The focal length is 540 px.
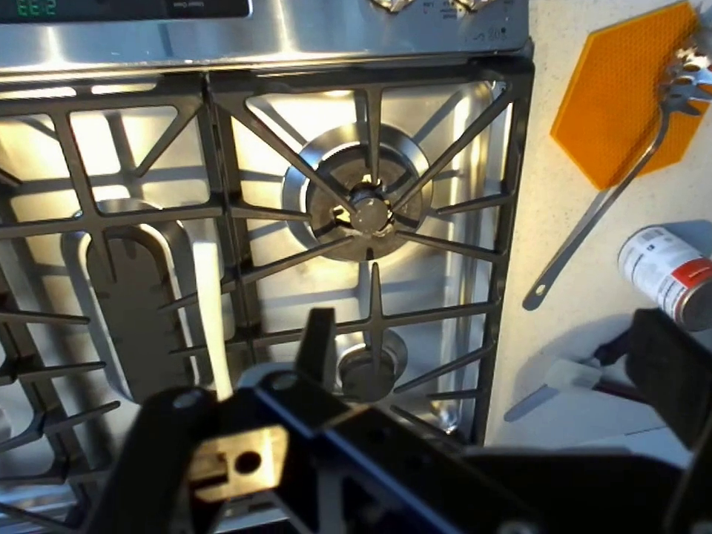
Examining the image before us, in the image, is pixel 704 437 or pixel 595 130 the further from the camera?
pixel 595 130

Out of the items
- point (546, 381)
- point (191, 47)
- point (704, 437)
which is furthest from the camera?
point (546, 381)

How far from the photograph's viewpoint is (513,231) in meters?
0.594

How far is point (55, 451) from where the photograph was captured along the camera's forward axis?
61.2 centimetres

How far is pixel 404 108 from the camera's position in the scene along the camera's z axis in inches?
20.02

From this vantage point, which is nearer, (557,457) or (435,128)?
(557,457)

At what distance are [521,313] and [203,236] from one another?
38.6 cm

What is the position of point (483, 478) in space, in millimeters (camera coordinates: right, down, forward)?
(18, 31, 78)

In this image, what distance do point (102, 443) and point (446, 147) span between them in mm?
507

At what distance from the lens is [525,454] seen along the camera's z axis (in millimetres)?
96

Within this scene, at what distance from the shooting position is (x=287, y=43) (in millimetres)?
433

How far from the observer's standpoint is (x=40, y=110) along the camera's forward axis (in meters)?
0.414

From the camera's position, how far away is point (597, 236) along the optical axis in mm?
621

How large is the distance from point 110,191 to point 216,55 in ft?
0.498

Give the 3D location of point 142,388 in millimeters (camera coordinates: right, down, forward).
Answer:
(-226, 129, 587)

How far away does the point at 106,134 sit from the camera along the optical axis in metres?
0.455

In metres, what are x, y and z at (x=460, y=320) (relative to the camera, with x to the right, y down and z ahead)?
(0.125, 0.064, 0.643)

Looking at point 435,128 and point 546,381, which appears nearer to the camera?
point 435,128

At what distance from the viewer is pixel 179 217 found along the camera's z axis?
0.482m

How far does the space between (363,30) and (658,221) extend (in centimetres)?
42.0

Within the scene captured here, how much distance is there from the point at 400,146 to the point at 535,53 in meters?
0.149

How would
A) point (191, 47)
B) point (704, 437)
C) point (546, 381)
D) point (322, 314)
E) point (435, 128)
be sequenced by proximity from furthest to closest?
1. point (546, 381)
2. point (435, 128)
3. point (191, 47)
4. point (322, 314)
5. point (704, 437)

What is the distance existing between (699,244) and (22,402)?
0.794 metres
